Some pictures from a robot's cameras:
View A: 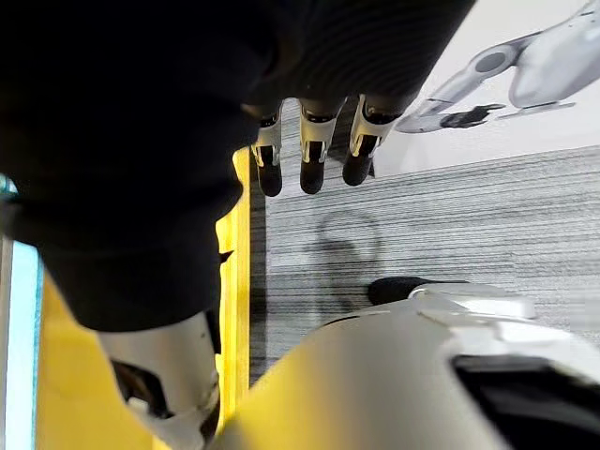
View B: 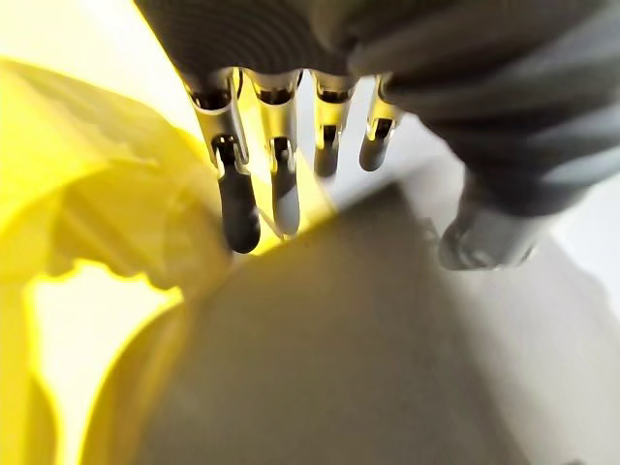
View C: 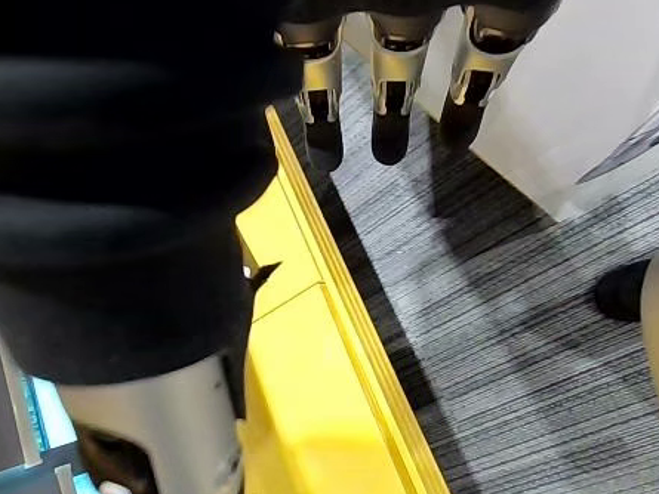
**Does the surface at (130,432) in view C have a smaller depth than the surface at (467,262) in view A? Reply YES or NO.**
YES

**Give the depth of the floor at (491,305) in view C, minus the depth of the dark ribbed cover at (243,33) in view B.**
509 mm

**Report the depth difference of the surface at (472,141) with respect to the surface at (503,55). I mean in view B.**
about 20 mm

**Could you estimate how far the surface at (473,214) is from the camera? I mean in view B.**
about 86 mm

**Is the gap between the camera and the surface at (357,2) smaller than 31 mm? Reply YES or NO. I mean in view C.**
NO

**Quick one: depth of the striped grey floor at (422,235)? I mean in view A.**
about 529 mm

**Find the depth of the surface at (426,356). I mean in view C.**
about 618 mm

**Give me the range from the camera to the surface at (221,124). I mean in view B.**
about 105 mm

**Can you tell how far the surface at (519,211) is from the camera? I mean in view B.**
about 75 mm

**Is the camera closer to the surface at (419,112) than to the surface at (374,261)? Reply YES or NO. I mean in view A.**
YES

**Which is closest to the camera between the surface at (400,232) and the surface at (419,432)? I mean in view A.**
the surface at (419,432)

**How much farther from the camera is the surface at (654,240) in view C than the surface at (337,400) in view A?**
370 mm

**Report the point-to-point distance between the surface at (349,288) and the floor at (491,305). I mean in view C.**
about 201 mm

